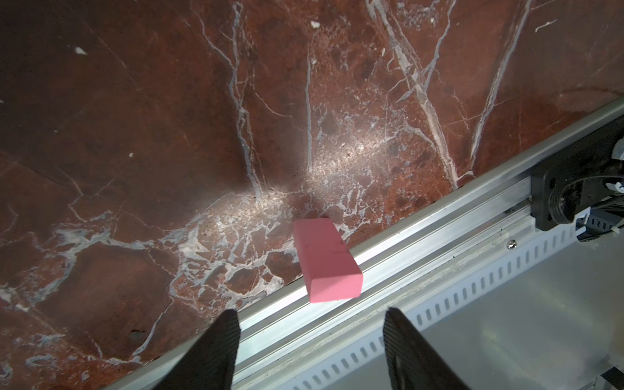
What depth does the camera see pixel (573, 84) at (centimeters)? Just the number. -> 18
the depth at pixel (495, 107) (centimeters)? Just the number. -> 17
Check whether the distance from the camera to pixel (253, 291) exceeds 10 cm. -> Yes
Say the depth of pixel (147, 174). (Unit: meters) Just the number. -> 0.13
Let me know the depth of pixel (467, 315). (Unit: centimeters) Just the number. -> 26
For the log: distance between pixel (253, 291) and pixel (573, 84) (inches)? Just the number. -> 12
